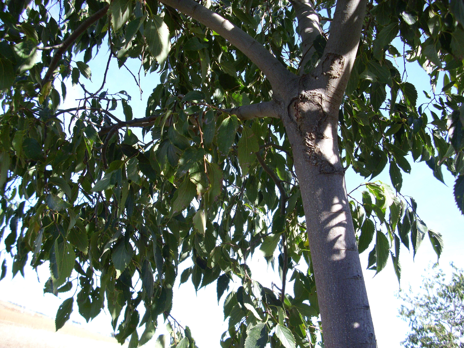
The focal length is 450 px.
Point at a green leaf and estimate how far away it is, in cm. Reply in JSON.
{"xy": [247, 149], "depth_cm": 95.4}
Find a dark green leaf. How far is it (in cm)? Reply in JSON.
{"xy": [381, 251], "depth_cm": 100.8}
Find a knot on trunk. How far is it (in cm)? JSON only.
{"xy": [312, 127], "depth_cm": 85.8}
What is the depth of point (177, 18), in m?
1.24
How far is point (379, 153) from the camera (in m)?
1.20
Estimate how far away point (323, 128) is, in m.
0.86
